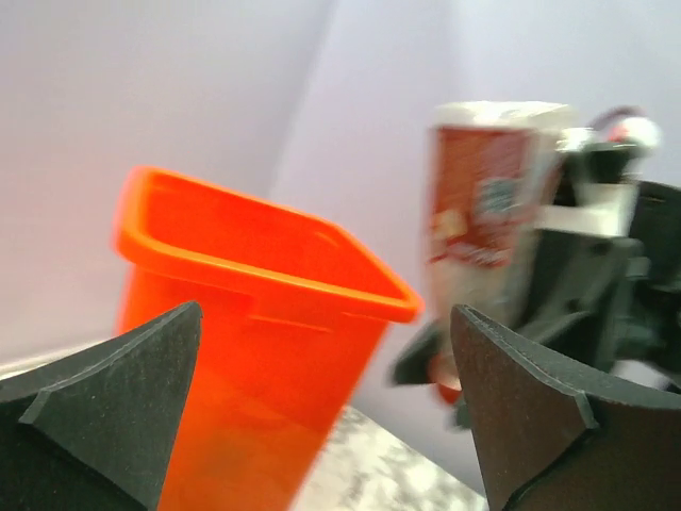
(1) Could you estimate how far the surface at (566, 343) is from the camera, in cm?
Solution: 21.4 centimetres.
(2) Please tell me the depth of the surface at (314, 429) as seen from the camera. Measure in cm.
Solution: The camera is 45.5 centimetres from the surface at (314, 429).
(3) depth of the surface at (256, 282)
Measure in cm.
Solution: The camera is 33.9 centimetres from the surface at (256, 282).
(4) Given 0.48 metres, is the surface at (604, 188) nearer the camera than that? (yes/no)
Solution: yes
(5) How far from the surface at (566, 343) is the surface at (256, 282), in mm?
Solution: 225 millimetres
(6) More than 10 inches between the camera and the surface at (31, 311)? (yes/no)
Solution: yes
